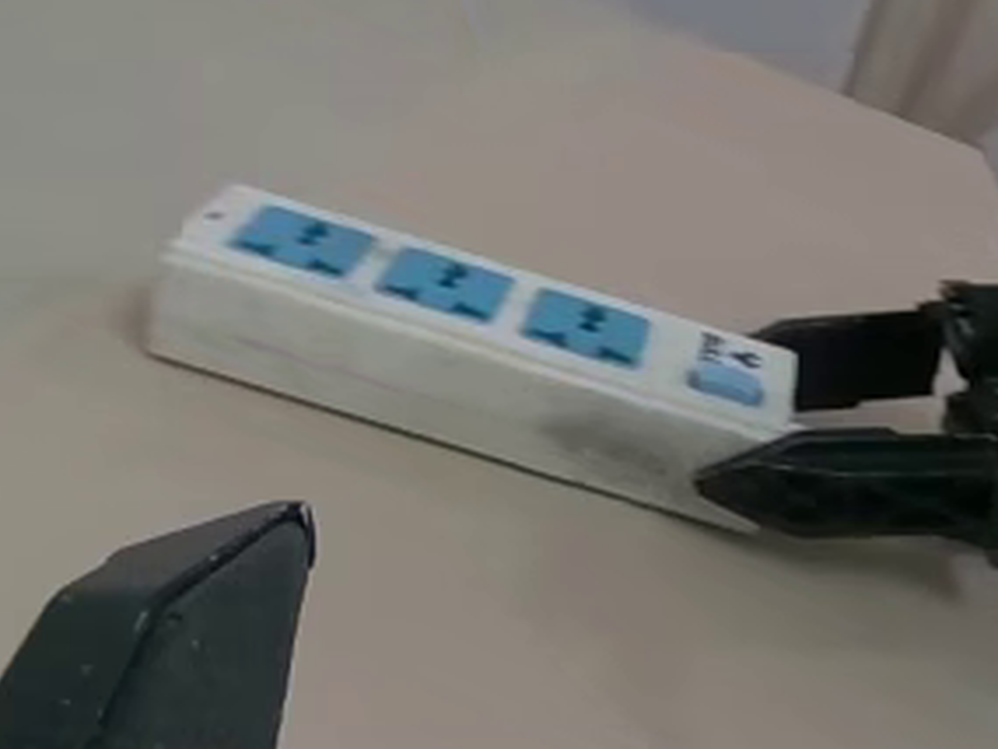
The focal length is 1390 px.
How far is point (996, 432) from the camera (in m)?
0.347
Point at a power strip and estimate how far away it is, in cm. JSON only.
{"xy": [362, 320], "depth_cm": 36.4}
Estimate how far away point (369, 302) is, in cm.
36.5
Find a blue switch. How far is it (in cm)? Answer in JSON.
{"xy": [597, 330], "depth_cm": 38.0}
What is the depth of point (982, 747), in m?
0.335
